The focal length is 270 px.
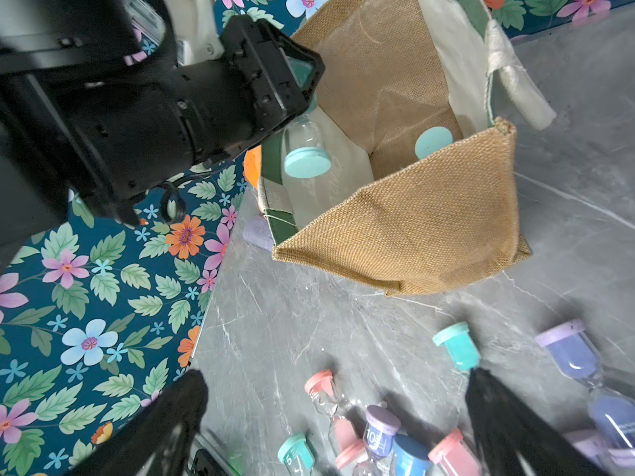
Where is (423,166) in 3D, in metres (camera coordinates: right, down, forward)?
(0.067, -0.042, 0.166)

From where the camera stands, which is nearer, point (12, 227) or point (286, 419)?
point (12, 227)

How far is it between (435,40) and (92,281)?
71.7cm

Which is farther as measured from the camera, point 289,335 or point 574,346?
point 289,335

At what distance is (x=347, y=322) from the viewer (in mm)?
424

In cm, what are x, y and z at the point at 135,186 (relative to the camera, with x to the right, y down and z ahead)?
(-8.9, -2.4, 13.4)

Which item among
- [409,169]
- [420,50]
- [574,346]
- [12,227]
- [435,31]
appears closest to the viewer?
[12,227]

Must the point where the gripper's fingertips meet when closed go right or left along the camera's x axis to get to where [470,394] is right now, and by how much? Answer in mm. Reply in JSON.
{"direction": "right", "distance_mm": 48}

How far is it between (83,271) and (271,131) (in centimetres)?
58.0

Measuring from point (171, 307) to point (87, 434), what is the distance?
10.67 inches

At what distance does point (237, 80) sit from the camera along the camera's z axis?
0.176m

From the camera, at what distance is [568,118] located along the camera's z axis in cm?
31.9

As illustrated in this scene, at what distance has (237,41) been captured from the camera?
0.166 meters

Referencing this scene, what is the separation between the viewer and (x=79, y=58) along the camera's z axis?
10.6cm

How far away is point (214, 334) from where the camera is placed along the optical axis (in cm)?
62.3

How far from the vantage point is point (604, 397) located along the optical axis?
22.1cm

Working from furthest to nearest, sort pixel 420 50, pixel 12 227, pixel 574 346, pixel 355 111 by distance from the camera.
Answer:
pixel 355 111, pixel 420 50, pixel 574 346, pixel 12 227

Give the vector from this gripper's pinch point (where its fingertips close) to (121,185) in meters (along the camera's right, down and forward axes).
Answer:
(-0.097, -0.072, 0.033)

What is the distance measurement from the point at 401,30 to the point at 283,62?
0.625 ft

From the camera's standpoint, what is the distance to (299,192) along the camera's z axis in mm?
298

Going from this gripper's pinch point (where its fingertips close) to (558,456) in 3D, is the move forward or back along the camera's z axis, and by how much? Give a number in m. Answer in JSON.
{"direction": "back", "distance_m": 0.040}

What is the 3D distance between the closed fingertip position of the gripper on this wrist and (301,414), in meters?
0.394

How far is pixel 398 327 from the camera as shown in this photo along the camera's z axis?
0.375m

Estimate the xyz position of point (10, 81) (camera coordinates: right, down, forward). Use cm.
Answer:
(-11.6, -5.5, 10.4)

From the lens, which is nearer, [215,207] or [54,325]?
[54,325]

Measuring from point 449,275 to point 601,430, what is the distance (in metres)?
0.166

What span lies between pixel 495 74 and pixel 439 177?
0.062 m
